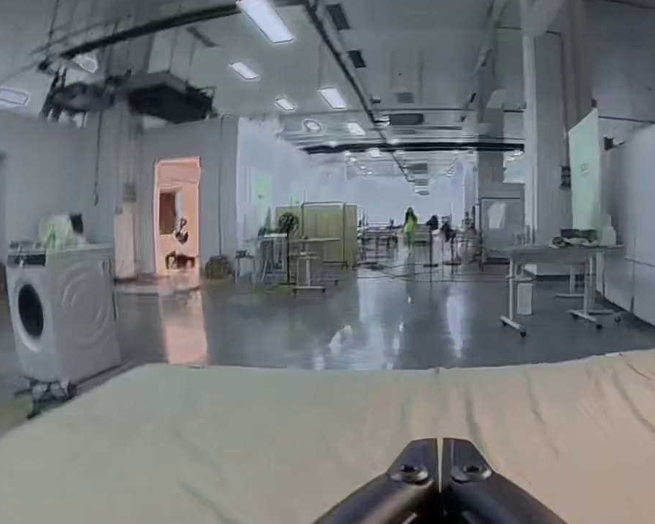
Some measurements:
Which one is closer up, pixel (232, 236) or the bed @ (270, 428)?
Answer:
bed @ (270, 428)
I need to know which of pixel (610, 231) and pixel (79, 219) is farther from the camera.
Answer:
pixel (79, 219)
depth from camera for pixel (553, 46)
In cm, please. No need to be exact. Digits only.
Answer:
535
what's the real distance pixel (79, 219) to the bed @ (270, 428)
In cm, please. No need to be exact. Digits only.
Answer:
763
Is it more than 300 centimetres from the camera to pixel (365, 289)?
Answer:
yep
